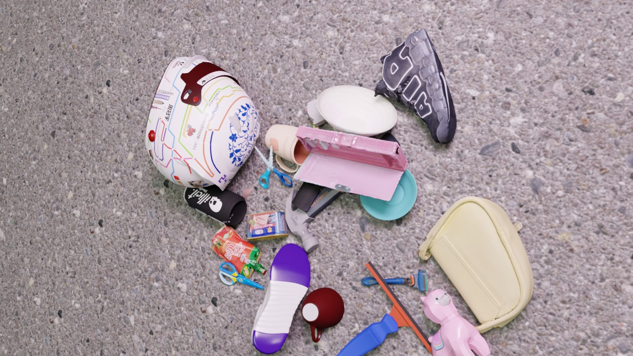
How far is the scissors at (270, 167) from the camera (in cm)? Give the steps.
Edges: (254, 146), (291, 186)
Real size across the view ≈ 12.8 cm
Apparent size = √((291 − 254)² + (186 − 146)²) = 54 px
Focal length ≈ 450 px
Distance from the camera = focal length × real size / apparent size = 450 × 12.8 / 54 = 106.7 cm
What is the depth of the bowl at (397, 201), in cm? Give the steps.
Edges: (366, 210), (416, 182)
Real size across the view ≈ 12.2 cm
Apparent size = √((416 − 366)² + (210 − 182)²) = 57 px
Distance from the camera = focal length × real size / apparent size = 450 × 12.2 / 57 = 96.3 cm
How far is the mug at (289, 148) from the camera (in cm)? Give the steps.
Edges: (272, 125), (298, 168)
Real size across the view ≈ 11.8 cm
Apparent size = √((298 − 272)² + (168 − 125)²) = 50 px
Distance from the camera = focal length × real size / apparent size = 450 × 11.8 / 50 = 106.2 cm
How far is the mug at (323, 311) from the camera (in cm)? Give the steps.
Edges: (317, 288), (317, 342)
Real size across the view ≈ 11.4 cm
Apparent size = 342 − 288 = 54 px
Distance from the camera = focal length × real size / apparent size = 450 × 11.4 / 54 = 95.0 cm
